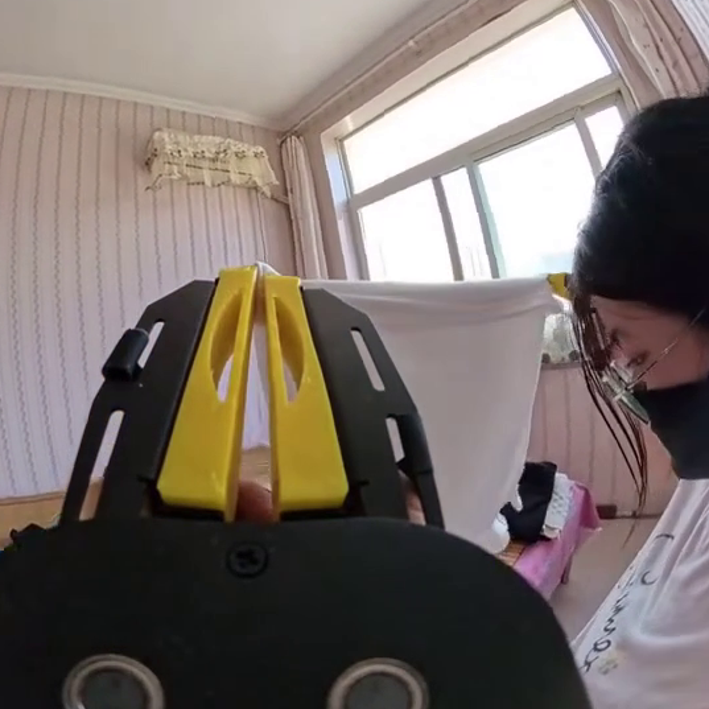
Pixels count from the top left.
far object the surface at (70, 267) vs the surface at (407, 211) = The surface at (407, 211)
dist the surface at (456, 235) to the surface at (205, 238) = 167 cm
the surface at (441, 193) distance from viewpoint = 233 cm
distant one of the surface at (163, 167), the surface at (205, 238) = The surface at (205, 238)
depth reading for the surface at (185, 215) = 218 cm
the surface at (456, 235) depth estimate = 228 cm
distance from the surface at (163, 167) to the surface at (70, 267) = 88 cm
